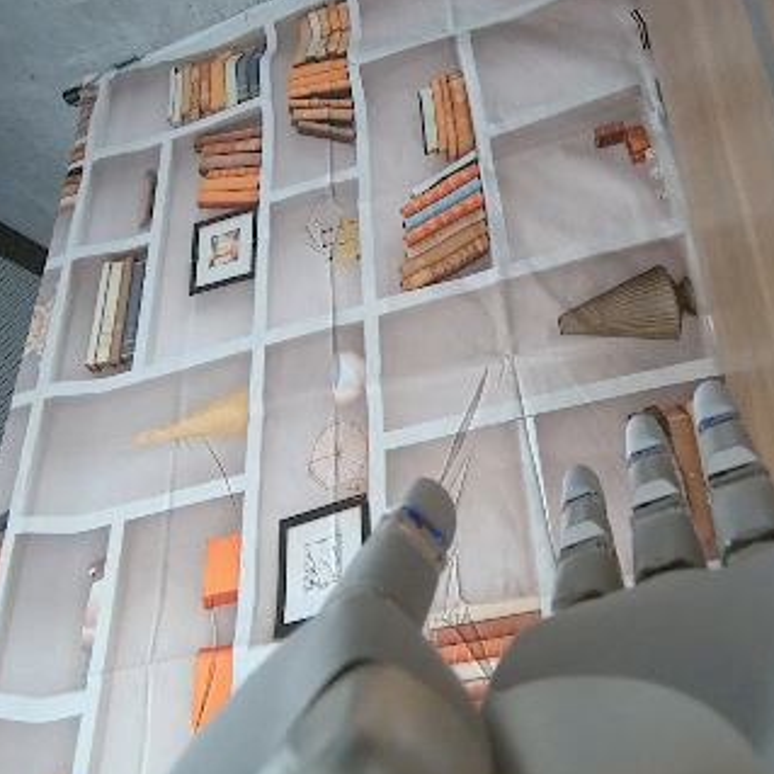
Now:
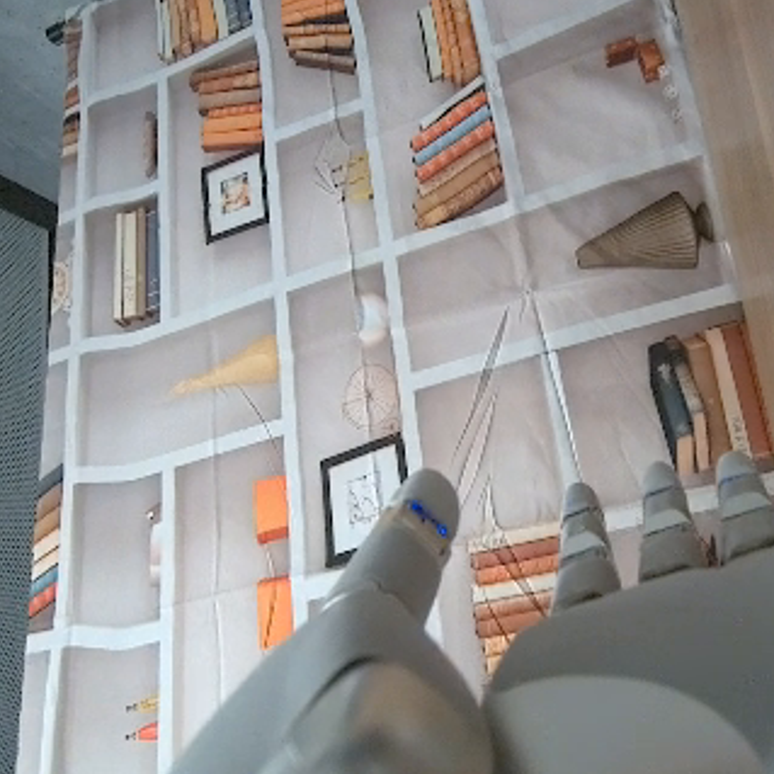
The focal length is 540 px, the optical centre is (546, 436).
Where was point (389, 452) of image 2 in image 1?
[353, 514]
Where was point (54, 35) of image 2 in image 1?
[71, 97]
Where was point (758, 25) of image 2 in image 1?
[735, 103]
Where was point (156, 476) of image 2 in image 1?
[104, 530]
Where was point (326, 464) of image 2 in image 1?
[285, 524]
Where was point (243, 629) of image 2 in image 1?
[175, 704]
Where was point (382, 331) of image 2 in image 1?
[357, 388]
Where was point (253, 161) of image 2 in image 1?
[246, 219]
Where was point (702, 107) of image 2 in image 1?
[686, 188]
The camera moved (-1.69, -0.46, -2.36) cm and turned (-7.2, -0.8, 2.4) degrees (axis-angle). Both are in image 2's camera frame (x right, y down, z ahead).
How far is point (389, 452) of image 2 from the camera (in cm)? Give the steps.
Same point in image 1: (353, 514)
Lens distortion: small
With the camera's turn undone = (353, 514) rotated by (7.2, 0.8, -2.4) degrees = (365, 453)
Shift in x = 365 - 389 = -24 px
Pixels from centre = 365 - 546 = -181 px
Depth = (focal length × move right - pixels from centre × move ahead) / shift = (540 × (-1.69) - (-181) × (-2.36)) / (-24) = (-912.6 - 427.16) / (-24) = -1339.76 / (-24) = 55.8 cm
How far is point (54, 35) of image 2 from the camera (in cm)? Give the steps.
Same point in image 1: (71, 97)
Lens distortion: small, but non-square pixels can throw off triangulation
Depth by eye ≈ 87.6 cm
